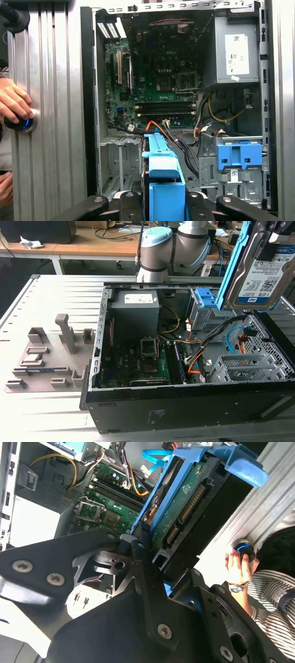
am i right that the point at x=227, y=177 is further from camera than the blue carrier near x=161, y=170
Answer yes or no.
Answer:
Yes.
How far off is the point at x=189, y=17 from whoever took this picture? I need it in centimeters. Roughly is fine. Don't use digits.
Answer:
Thirty-six centimetres.
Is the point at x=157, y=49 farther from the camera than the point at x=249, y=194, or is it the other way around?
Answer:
The point at x=157, y=49.
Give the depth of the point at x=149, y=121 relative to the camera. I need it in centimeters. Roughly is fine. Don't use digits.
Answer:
Forty-seven centimetres.
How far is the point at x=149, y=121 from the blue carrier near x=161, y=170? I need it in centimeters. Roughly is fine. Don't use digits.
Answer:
Thirty-six centimetres.
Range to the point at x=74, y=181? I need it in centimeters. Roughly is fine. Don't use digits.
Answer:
Fifty-three centimetres.
